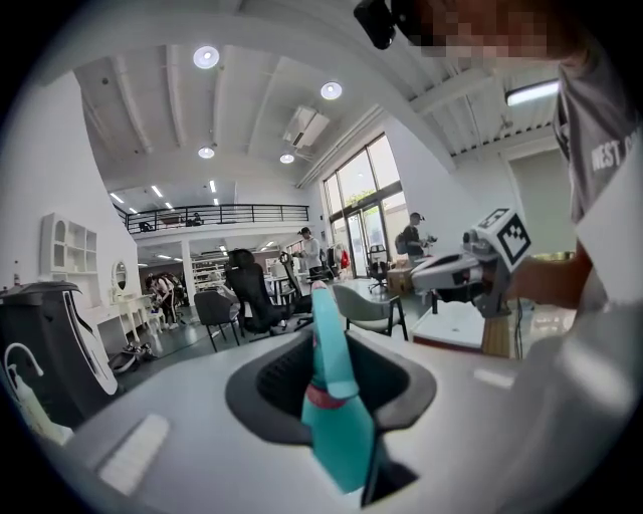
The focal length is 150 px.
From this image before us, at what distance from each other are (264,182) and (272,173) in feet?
1.95

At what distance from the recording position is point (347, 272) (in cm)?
569.8

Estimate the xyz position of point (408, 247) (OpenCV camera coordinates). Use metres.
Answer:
(1.649, -0.181, 2.770)

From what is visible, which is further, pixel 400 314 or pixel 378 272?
pixel 378 272

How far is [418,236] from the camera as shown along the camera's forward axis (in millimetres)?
2784

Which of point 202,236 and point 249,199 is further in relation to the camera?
point 249,199

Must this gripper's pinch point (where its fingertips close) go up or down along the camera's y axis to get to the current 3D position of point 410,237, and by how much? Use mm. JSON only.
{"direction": "up", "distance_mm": 429}

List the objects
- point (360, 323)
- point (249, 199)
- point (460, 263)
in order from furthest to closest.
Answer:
1. point (249, 199)
2. point (360, 323)
3. point (460, 263)

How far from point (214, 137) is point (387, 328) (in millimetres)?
6868

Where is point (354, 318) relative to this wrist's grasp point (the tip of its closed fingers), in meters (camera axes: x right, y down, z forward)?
(0.203, 0.395, 0.926)

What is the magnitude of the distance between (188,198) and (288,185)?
209.91 inches

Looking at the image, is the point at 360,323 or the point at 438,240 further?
the point at 438,240

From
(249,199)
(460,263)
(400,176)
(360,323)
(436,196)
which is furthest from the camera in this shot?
(249,199)

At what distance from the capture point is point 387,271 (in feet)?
11.16

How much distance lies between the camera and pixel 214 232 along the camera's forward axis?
15.255 ft

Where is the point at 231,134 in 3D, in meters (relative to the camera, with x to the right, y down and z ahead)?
(-3.366, -4.445, 4.068)

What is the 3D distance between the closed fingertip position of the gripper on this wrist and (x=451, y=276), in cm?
18.9

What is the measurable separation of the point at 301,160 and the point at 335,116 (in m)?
2.58

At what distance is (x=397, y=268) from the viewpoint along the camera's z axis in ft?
11.19

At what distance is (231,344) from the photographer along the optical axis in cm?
170.7

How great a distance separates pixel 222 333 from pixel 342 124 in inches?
251.15

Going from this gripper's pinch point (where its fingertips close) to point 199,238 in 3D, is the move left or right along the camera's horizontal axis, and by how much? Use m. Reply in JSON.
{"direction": "left", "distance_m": 4.372}

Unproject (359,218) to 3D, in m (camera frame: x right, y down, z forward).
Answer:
(1.212, -1.354, 5.183)

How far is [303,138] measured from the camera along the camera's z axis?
171.21 inches

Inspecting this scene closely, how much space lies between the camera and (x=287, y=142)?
512.5cm

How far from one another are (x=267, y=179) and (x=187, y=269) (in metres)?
4.87

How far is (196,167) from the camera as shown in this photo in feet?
14.52
